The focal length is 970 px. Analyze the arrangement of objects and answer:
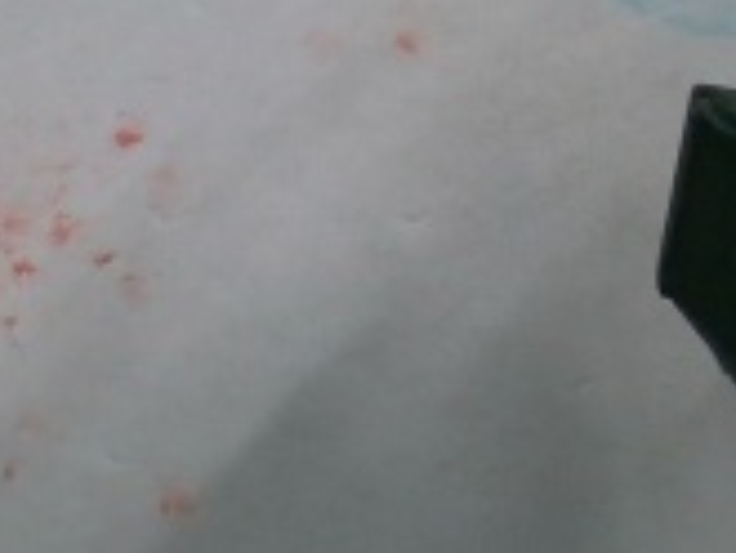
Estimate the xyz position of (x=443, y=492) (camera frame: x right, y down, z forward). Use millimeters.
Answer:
(9, 26, 118)

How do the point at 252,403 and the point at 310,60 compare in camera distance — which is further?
the point at 310,60

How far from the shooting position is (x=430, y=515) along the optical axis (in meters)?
0.12

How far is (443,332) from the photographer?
127 millimetres

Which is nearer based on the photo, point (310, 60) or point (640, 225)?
point (640, 225)

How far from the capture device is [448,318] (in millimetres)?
128

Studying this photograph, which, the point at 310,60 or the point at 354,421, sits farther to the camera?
the point at 310,60

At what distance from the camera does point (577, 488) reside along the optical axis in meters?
0.12

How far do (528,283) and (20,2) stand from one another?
0.341ft

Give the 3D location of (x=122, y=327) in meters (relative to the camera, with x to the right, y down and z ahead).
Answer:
(-0.035, 0.007, 0.135)

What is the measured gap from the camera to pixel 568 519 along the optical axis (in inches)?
4.53

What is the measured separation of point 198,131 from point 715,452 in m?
0.08

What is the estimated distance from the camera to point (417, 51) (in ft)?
0.48

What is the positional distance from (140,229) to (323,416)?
4.1 centimetres

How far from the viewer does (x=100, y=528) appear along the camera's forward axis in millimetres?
124

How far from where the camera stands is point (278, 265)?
0.14 meters

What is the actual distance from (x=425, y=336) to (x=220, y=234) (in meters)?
0.03

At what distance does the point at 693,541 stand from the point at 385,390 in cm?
3.9

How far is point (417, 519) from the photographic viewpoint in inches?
4.63

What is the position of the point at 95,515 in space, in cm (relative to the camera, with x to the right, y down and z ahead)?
(-3.5, 3.1, 12.5)
